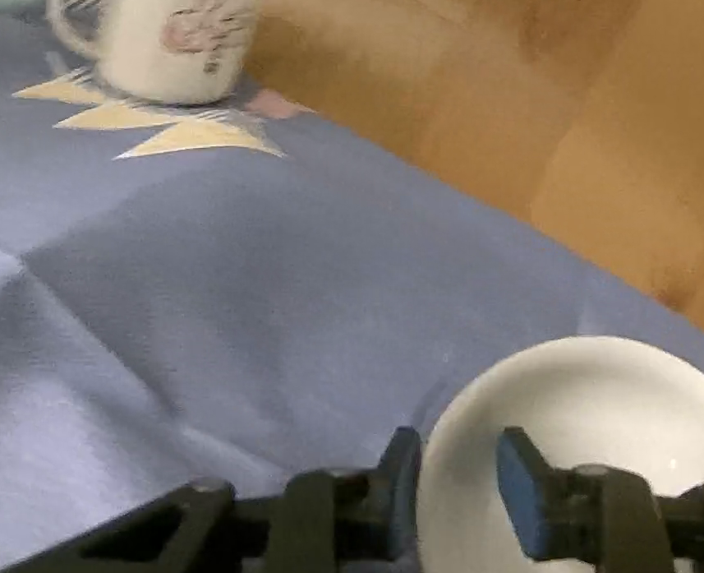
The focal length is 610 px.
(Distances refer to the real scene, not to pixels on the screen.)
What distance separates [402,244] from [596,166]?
0.17 meters

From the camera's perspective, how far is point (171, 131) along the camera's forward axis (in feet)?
0.81

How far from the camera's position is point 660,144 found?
32.9 centimetres

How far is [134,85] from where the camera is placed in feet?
0.87

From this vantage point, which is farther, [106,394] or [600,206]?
[600,206]

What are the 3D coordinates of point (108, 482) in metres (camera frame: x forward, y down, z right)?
(0.124, 0.043, -0.056)

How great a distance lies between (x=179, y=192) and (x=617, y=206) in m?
0.26

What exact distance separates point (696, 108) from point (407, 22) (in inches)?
7.26

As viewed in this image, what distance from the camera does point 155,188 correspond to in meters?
0.20

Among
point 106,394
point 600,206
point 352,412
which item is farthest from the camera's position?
point 600,206

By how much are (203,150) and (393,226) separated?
8.5cm

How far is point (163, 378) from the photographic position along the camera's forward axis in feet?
0.48

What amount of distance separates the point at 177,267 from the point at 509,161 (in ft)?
0.79

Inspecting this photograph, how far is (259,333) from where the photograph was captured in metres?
0.18

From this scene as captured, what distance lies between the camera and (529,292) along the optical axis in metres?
0.26

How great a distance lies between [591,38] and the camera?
0.32 metres

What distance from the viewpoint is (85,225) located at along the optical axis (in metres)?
0.17

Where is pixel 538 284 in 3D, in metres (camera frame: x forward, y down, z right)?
(0.265, -0.001, 0.083)

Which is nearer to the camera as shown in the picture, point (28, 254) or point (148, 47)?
point (28, 254)

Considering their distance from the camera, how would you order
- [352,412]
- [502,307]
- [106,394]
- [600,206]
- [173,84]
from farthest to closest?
[600,206], [173,84], [502,307], [352,412], [106,394]

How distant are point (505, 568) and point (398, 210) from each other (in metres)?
0.17

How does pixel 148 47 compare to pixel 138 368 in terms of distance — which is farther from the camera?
pixel 148 47

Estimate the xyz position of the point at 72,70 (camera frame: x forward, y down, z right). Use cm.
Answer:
(26.6, -10.4, -14.2)
